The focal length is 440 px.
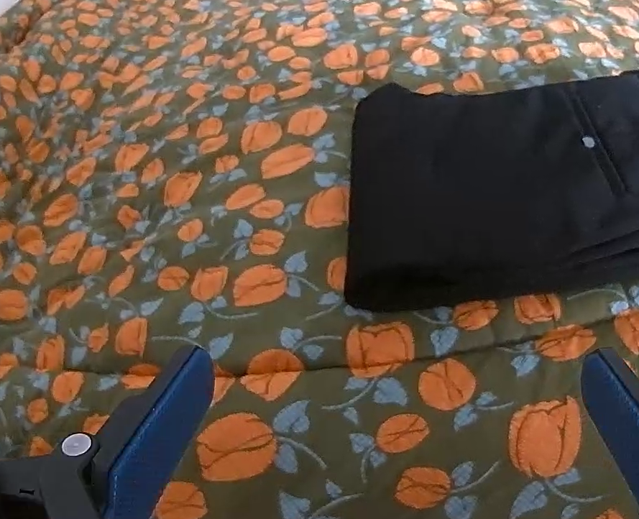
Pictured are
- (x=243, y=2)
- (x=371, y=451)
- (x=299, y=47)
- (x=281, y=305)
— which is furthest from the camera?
(x=243, y=2)

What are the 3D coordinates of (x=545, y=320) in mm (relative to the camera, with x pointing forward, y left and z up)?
(268, -150, -44)

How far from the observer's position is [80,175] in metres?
0.524

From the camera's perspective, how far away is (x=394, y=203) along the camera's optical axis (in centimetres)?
35.8

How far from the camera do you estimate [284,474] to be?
0.857 ft

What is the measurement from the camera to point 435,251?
0.319 metres

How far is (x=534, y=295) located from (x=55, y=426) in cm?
39.7

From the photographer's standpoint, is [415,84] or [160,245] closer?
[160,245]

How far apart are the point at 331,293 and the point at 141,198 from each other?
0.277m

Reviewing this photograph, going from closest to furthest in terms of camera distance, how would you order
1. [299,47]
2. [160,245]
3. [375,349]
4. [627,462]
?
[627,462]
[375,349]
[160,245]
[299,47]

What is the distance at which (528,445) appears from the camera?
0.228 meters

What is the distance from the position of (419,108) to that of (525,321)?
0.244m

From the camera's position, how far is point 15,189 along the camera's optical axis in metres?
0.537

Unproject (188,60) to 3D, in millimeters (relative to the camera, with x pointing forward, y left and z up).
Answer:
(671, 231, 325)

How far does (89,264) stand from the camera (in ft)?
1.400

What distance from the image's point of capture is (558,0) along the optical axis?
554 millimetres

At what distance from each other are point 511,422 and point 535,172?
20.6 cm

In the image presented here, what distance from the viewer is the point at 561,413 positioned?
0.232m

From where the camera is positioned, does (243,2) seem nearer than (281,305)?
No

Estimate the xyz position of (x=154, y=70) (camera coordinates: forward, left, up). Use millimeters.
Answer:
(683, 298, 316)

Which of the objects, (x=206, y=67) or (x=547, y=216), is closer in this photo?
(x=547, y=216)

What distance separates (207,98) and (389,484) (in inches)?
20.50

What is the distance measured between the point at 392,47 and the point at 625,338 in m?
0.475
